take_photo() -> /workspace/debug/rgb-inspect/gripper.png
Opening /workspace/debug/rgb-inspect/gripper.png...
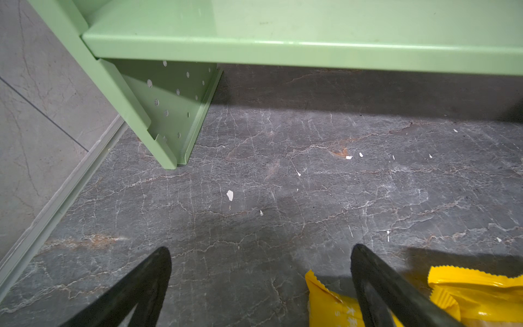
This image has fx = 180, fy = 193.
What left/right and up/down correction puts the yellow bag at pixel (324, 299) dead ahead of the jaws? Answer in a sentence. To center the yellow bag at pixel (324, 299) on the tool axis, the gripper moves 1.6 inches right and 1.5 inches down.
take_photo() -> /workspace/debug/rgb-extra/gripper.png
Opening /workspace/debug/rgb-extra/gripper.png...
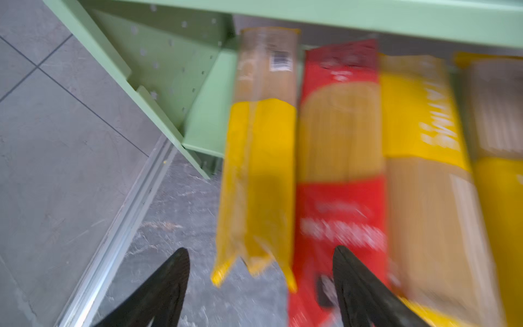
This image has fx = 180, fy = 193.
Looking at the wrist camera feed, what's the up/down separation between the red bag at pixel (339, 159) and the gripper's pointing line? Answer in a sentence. In the wrist view, the vertical jog that puts the tool tip in line with the red bag at pixel (339, 159) is 0.5 inches up.
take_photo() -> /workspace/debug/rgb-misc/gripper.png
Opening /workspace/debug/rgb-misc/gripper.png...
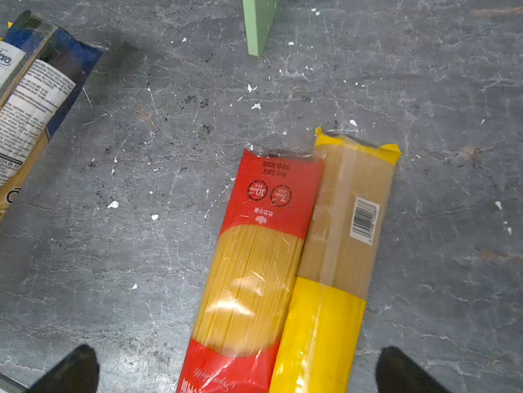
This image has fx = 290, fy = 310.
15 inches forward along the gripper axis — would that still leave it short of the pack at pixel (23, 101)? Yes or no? No.
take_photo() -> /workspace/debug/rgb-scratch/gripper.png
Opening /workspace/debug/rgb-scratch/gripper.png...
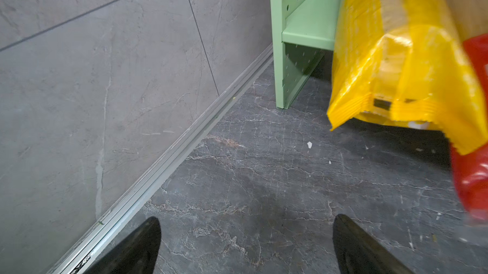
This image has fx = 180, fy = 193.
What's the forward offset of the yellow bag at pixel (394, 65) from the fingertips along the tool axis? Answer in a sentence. The remaining forward travel before the fingers are even with the yellow bag at pixel (394, 65) is 1.3 inches.
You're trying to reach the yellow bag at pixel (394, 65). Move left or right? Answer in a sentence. With respect to the fingers, the yellow bag at pixel (394, 65) is located on the right.
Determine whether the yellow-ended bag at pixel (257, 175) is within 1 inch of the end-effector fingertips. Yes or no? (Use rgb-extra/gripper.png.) No.
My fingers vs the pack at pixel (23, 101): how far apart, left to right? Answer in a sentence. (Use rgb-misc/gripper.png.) The left-right offset of the pack at pixel (23, 101) with respect to the end effector is 7.6 inches left.
